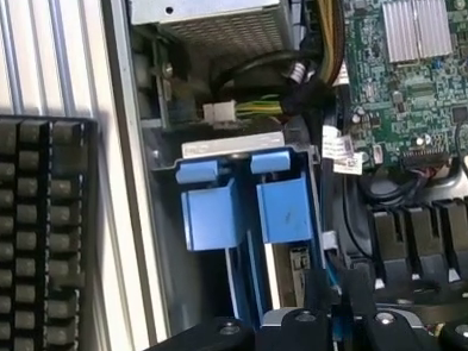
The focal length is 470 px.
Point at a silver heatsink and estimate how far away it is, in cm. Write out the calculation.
Pixel: (417, 33)
Opposite edges: (384, 31), (448, 22)
Size in pixels = sqrt((448 - 384)^2 + (31 - 22)^2) = 65 px
True size ≈ 4.4 cm
Depth = focal length * true size / size in pixels = 470 * 4.4 / 65 = 31.8 cm
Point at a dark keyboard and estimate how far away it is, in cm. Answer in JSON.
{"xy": [7, 195], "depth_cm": 33.4}
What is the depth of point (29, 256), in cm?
34.1
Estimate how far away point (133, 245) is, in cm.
37.1
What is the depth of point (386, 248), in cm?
26.5
